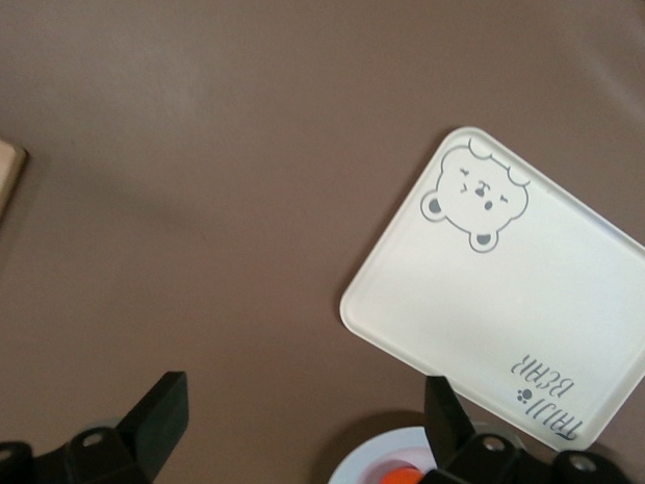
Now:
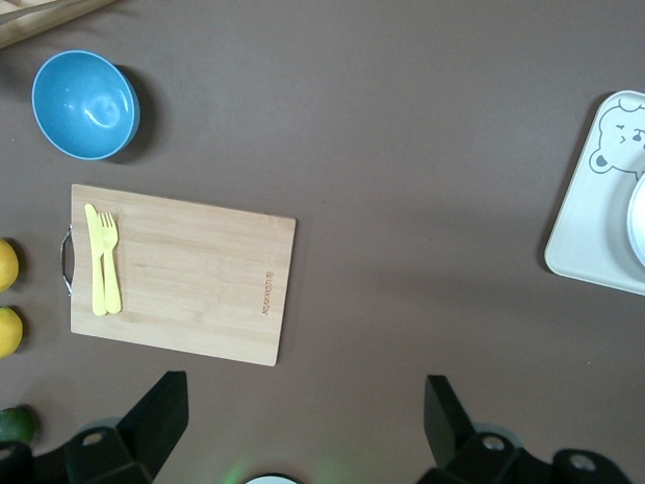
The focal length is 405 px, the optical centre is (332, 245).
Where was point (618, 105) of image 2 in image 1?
[467, 145]
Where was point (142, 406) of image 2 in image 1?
on the gripper
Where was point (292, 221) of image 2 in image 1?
[13, 150]
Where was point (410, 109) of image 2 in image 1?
[218, 61]
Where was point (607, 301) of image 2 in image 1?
[404, 382]
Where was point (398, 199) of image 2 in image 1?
[174, 171]
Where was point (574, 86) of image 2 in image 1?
[425, 106]
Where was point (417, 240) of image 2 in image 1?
[186, 234]
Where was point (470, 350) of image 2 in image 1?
[221, 399]
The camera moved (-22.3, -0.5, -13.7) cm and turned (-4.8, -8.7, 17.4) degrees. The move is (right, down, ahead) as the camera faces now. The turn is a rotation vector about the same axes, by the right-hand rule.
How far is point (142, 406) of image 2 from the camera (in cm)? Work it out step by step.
Match in image 1: it moves with the camera, so can't triangulate
Depth ~ 12.5 cm
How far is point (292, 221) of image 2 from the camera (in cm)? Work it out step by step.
Match in image 1: (13, 150)
Lens distortion: small
With the camera's turn undone = (13, 150) rotated by (4.8, 8.7, -17.4) degrees = (82, 209)
Disparity in x = 82 - 292 = -210 px
Pixels from centre = 82 - 332 = -250 px
Depth = (focal length * move right - pixels from centre * move ahead) / disparity = (405 * (-22.3) - (-250) * (-13.7)) / (-210) = (-9031.5 - 3425) / (-210) = -12456.5 / (-210) = 59.3 cm
